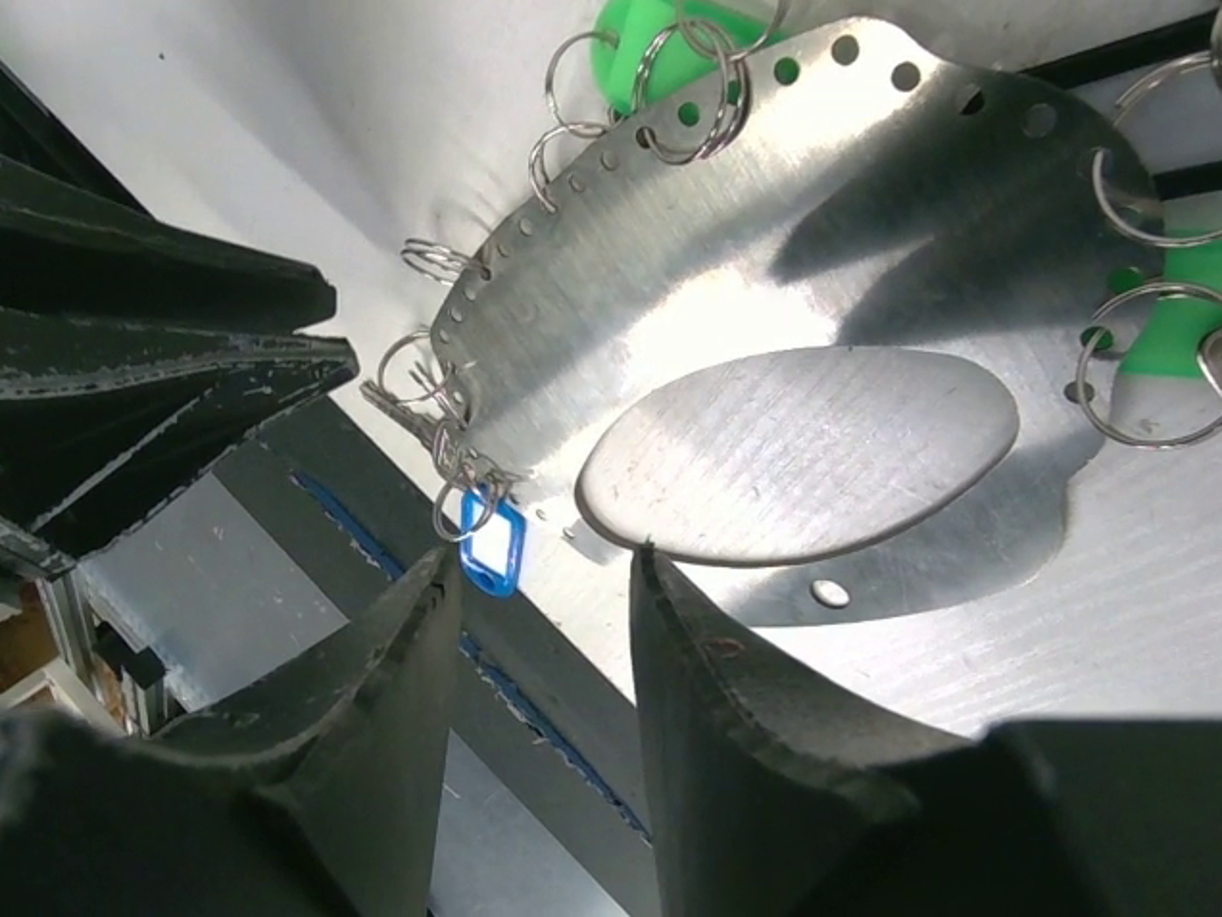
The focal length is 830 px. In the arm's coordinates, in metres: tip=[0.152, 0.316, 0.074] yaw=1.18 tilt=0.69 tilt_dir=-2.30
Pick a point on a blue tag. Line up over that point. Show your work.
Blue tag: pixel (490, 552)
Where the gripper would land: (704, 414)
Gap right in the image ≈ -0.068 m
Gap up in the image ≈ -0.083 m
Image right, in the arm's axes = (cos(yaw), sin(yaw)) = (cos(1.18), sin(1.18)) = (0.381, 0.925)
Image up, in the arm's axes = (-sin(yaw), cos(yaw)) = (-0.925, 0.381)
Move = gap right · image right + gap up · image up = -0.068 · (0.381, 0.925) + (-0.083) · (-0.925, 0.381) = (0.051, -0.095) m
New position = tip + move = (0.152, 0.316) + (0.051, -0.095) = (0.203, 0.221) m
Length of the move = √(0.051² + (-0.095)²) = 0.108 m
Lined up before moving (within 0.02 m)? 0.108 ≥ 0.02, so no
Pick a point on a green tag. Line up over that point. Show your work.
Green tag: pixel (677, 70)
Where the gripper would land: (704, 414)
Gap right in the image ≈ -0.012 m
Gap up in the image ≈ 0.071 m
Image right, in the arm's axes = (cos(yaw), sin(yaw)) = (cos(1.18), sin(1.18)) = (0.381, 0.925)
Image up, in the arm's axes = (-sin(yaw), cos(yaw)) = (-0.925, 0.381)
Move = gap right · image right + gap up · image up = -0.012 · (0.381, 0.925) + 0.071 · (-0.925, 0.381) = (-0.070, 0.016) m
New position = tip + move = (0.152, 0.316) + (-0.070, 0.016) = (0.082, 0.332) m
Length of the move = √((-0.070)² + 0.016²) = 0.072 m
Lined up before moving (within 0.02 m)? 0.072 ≥ 0.02, so no
